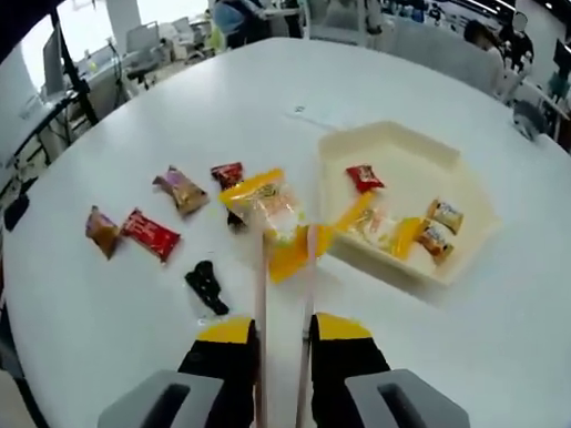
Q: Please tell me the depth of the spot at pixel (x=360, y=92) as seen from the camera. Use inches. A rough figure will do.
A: About 16 in.
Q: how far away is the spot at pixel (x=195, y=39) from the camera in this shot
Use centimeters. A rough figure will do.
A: About 302 cm.
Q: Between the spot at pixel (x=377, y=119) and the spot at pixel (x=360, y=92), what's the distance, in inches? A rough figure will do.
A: About 4 in.
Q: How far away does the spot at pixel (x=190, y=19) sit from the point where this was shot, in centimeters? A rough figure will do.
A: About 299 cm.
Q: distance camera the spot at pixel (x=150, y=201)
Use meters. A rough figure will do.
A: About 0.25 m.
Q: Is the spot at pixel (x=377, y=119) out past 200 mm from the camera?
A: Yes.
